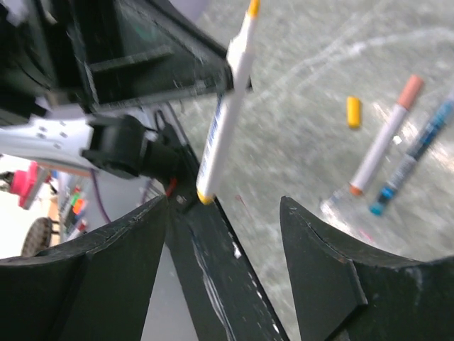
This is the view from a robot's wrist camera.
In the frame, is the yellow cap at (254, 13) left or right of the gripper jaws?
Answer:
right
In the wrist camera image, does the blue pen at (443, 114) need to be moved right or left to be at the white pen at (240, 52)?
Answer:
left
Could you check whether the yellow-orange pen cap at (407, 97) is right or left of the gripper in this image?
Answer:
right
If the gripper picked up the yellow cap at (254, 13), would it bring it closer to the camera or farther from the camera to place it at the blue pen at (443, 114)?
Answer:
farther
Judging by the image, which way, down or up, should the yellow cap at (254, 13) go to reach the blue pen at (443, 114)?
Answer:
down
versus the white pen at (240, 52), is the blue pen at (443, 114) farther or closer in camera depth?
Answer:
farther
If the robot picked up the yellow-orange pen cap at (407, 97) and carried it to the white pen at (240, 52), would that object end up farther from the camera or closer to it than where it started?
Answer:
closer
